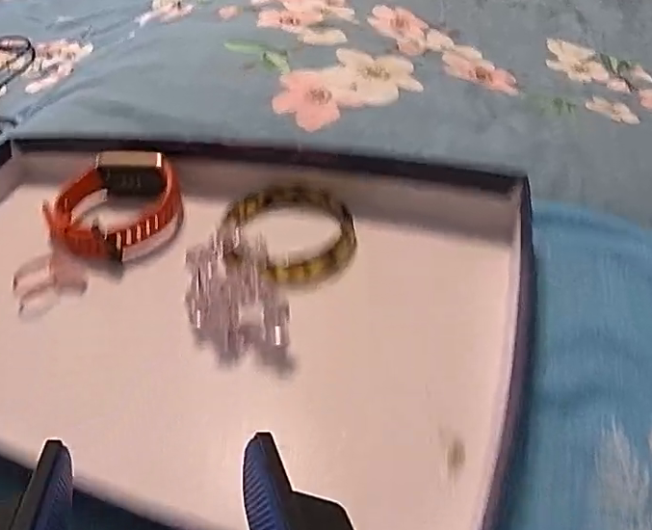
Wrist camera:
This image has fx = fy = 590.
the depth at the point at <36, 189>? In m, please.
About 0.325 m.

What's the distance from my viewpoint to the point at <203, 219>? In m, please.
About 0.287 m.

Quick check: how far is the point at <488, 52> from the shallow white tray seen at <458, 318>? In m, please.
About 0.538 m.

